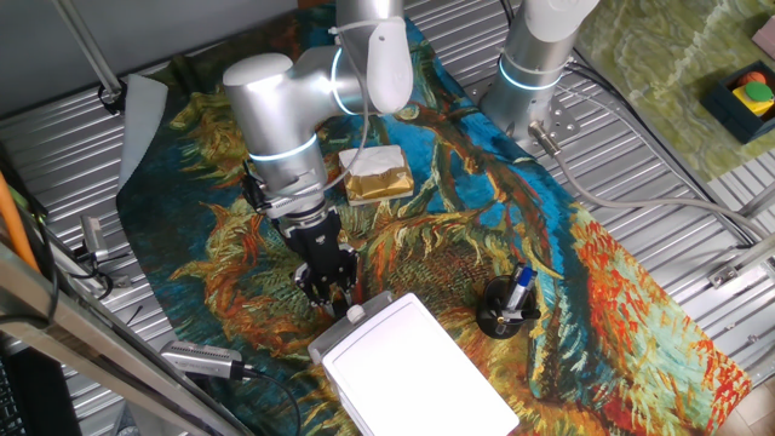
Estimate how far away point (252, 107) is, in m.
0.73
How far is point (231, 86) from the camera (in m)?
0.73
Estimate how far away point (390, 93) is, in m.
0.76
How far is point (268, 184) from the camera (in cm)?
80.4
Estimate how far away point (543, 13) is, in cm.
92.2
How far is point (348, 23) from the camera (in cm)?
76.2
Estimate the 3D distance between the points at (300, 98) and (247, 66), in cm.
8.5
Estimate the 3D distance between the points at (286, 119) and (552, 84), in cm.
57.8
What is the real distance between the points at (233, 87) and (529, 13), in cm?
51.6
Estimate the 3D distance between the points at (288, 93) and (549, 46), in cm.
50.0
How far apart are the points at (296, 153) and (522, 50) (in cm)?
48.9
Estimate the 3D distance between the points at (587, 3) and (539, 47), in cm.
11.8
